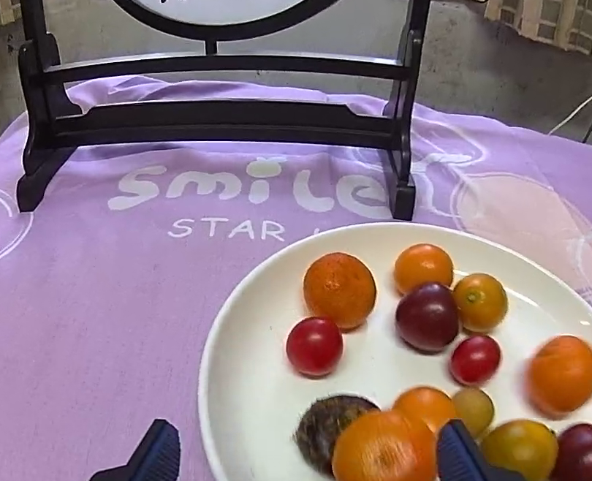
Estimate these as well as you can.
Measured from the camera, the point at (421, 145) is 18.1 in away.
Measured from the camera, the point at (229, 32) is 13.6 in away.
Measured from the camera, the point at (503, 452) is 6.7 in away.
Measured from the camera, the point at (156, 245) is 12.4 in away.
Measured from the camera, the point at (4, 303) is 10.5 in away.
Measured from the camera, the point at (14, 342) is 9.5 in away.
